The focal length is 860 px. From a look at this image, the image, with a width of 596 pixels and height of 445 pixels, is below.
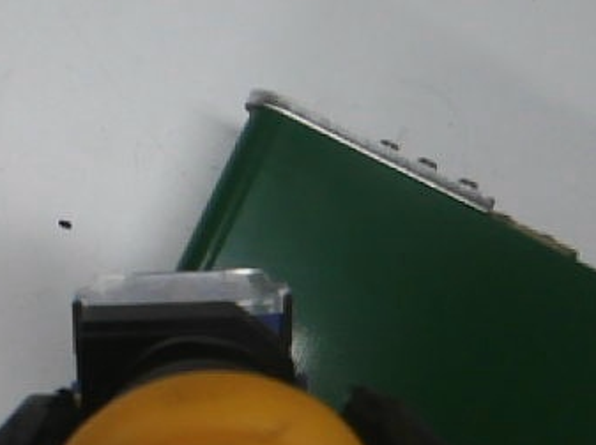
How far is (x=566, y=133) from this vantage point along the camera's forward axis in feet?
1.19

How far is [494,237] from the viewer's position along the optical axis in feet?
0.91

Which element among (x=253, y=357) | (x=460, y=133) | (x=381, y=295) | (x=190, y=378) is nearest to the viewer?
(x=190, y=378)

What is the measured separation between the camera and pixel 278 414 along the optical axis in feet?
0.32

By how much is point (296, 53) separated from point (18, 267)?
133mm

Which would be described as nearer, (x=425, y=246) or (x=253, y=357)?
(x=253, y=357)

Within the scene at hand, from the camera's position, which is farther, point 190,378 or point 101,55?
point 101,55

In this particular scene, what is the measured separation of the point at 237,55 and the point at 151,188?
6.1 centimetres

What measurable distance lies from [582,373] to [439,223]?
6.6 cm

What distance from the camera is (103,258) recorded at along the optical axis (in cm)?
31.6

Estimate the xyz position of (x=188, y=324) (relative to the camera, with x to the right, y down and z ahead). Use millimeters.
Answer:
(-17, 16, 132)

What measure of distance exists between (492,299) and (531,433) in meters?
0.04

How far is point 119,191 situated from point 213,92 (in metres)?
0.05

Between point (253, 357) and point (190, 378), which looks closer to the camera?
point (190, 378)

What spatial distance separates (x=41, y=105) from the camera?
31.5 cm

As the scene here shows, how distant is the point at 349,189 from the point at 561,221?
128 millimetres

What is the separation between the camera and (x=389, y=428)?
0.11 meters

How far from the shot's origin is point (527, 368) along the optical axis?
278 millimetres

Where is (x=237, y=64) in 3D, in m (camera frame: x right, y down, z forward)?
(-0.023, -0.060, 0.333)

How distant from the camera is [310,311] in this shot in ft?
0.86

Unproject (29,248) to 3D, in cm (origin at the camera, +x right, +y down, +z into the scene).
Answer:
(-9.8, 0.9, 31.0)

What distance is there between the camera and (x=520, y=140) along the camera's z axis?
1.173 ft

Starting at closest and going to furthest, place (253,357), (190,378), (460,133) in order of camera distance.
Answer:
(190,378) → (253,357) → (460,133)
